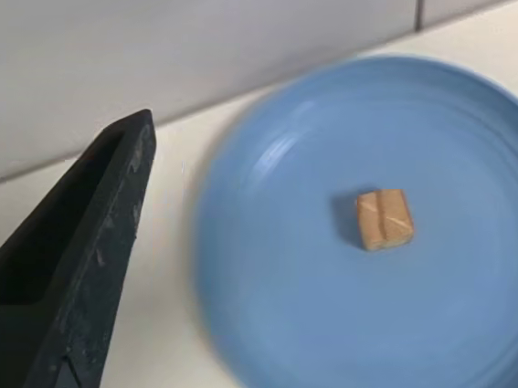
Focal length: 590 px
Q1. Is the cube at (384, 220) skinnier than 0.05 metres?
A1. Yes

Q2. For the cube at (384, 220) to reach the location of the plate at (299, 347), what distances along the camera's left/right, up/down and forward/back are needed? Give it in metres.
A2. left: 0.045 / down: 0.066 / back: 0.004

